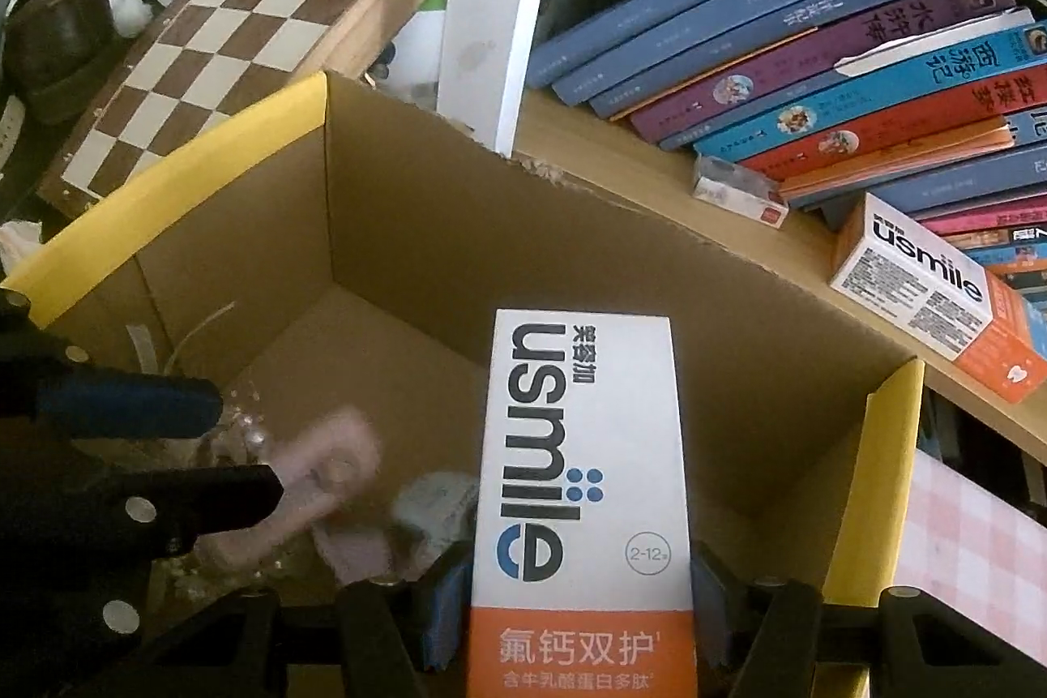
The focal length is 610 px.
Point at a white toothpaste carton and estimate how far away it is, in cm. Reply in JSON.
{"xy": [579, 618], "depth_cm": 12.0}
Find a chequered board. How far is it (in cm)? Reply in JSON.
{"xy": [228, 44], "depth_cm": 23.2}
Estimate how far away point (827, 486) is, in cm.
18.3
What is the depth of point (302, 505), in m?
0.204
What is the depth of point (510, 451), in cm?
14.0
